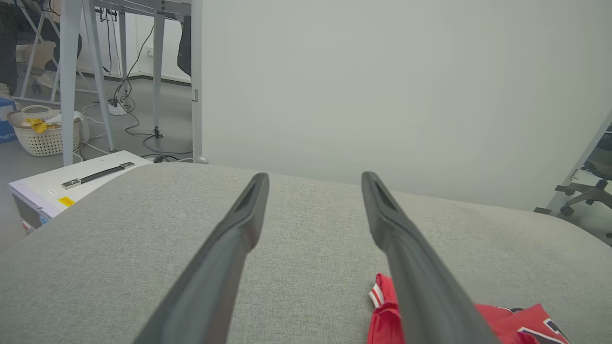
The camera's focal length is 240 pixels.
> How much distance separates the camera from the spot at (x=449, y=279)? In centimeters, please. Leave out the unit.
6.1
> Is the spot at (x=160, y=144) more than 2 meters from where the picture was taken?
no
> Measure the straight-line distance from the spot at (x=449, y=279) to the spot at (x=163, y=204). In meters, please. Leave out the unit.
0.354
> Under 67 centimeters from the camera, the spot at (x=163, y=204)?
yes
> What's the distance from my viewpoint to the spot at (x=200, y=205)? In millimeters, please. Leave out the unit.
331
